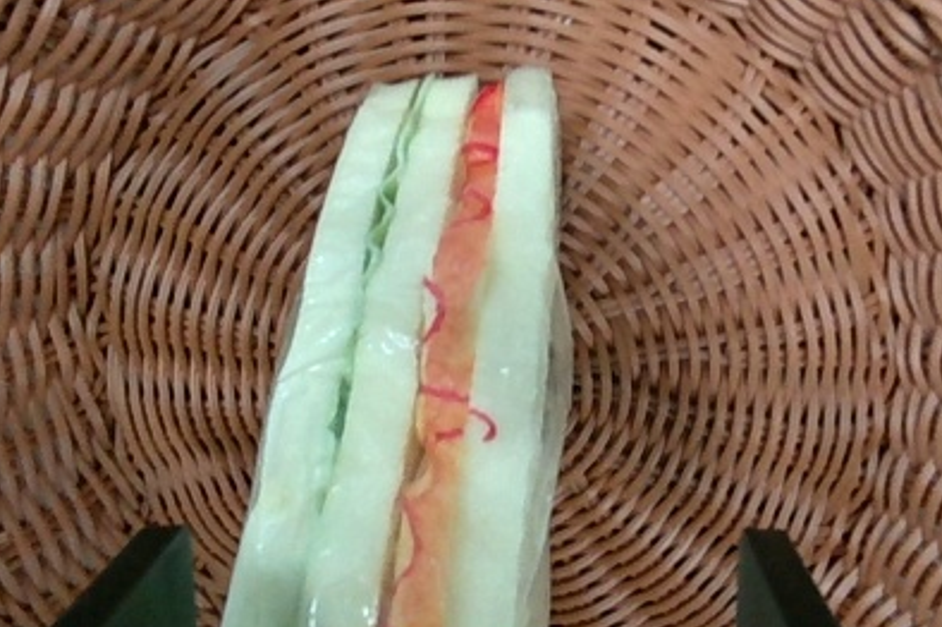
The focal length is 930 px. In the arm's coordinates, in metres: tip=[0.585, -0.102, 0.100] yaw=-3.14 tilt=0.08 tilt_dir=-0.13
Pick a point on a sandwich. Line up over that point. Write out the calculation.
Sandwich: at (414, 451)
Going straight down, the gripper lands at: (473, 541)
Gap right in the picture ≈ -0.011 m
Gap up in the picture ≈ 0.015 m
Picture right, in the arm's axes = (cos(yaw), sin(yaw)) = (cos(-3.14), sin(-3.14)) = (-1.000, -0.002)
Picture up, in the arm's axes = (-sin(yaw), cos(yaw)) = (0.002, -1.000)
Move = gap right × picture right + gap up × picture up = -0.011 × (-1.000, -0.002) + 0.015 × (0.002, -1.000) = (0.011, -0.015) m
Goal = tip + move = (0.585, -0.102) + (0.011, -0.015) = (0.596, -0.117) m
Distance to move = √(0.011² + (-0.015)²) = 0.019 m
Lined up before the move (within 0.02 m)? 0.019 < 0.02, so yes
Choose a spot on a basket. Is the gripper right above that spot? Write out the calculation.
Basket: at (847, 235)
Going straight down, the gripper lands at: (473, 541)
Gap right in the picture ≈ 0.084 m
Gap up in the picture ≈ 0.042 m
Picture right, in the arm's axes = (cos(yaw), sin(yaw)) = (cos(-3.14), sin(-3.14)) = (-1.000, -0.002)
Picture up, in the arm's axes = (-sin(yaw), cos(yaw)) = (0.002, -1.000)
Move = gap right × picture right + gap up × picture up = 0.084 × (-1.000, -0.002) + 0.042 × (0.002, -1.000) = (-0.084, -0.042) m
Goal = tip + move = (0.585, -0.102) + (-0.084, -0.042) = (0.501, -0.144) m
Distance to move = √((-0.084)² + (-0.042)²) = 0.094 m
Lined up (within 0.02 m)? 0.094 ≥ 0.02, so no
